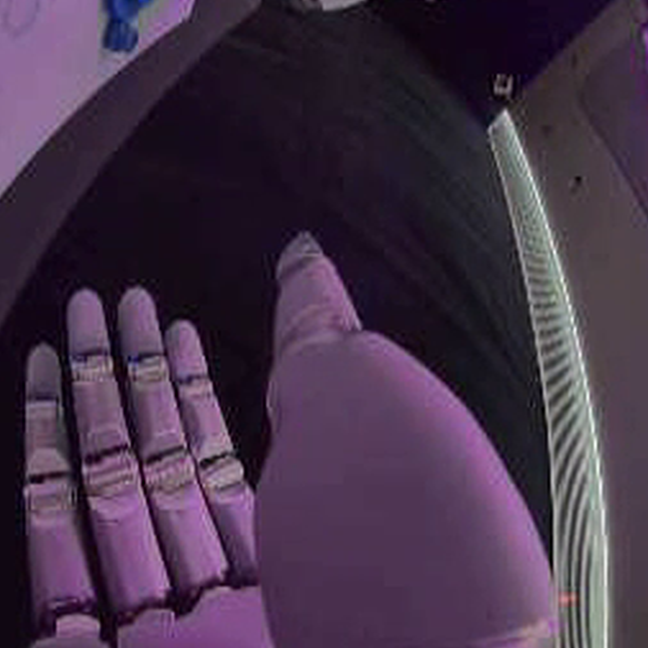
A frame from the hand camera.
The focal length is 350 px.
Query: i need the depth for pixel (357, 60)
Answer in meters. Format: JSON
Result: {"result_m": 1.54}
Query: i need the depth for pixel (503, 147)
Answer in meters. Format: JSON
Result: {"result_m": 2.26}
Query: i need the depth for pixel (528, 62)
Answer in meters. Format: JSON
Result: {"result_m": 2.18}
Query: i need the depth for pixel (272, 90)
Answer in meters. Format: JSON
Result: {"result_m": 1.07}
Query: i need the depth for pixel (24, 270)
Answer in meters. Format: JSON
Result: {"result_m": 0.22}
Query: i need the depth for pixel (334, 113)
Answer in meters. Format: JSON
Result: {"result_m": 1.20}
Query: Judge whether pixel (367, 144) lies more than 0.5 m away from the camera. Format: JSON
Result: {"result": true}
